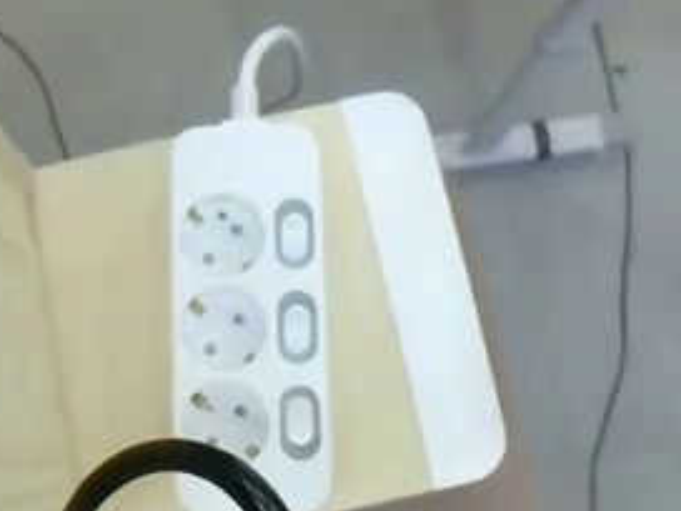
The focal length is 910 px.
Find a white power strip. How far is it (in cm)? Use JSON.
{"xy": [246, 176], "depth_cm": 40.2}
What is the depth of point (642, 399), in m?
1.406
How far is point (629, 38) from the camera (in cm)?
145.4
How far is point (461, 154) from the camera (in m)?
1.379
